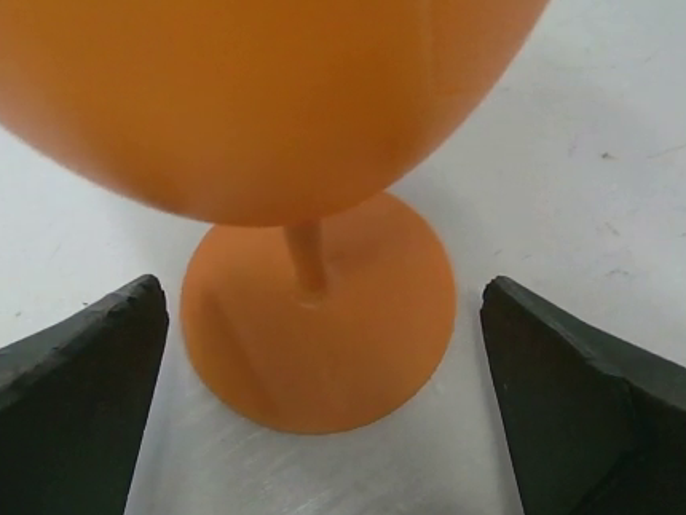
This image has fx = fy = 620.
[request] Based on this photo, what's the distance between the spot at (442, 212) and the spot at (177, 300)? In cm, please. Tell me briefly.
[reply] ~8.0 centimetres
[request] Work out which of the spot at (583, 361) and the spot at (442, 212) is closer to the camera. Tell me briefly.
[reply] It's the spot at (583, 361).
[request] Hey, which is nearer the camera, the spot at (23, 306) or the spot at (642, 399)? Tell me briefly.
[reply] Looks like the spot at (642, 399).
[request] Along the viewing direction, how far away is the spot at (634, 306)? In cm, please. Tell me briefly.
[reply] Depth: 16.6 centimetres.
[request] What's the camera depth reading for the spot at (361, 349)? In cm, please. Tell me briefly.
[reply] It's 16.1 centimetres away.
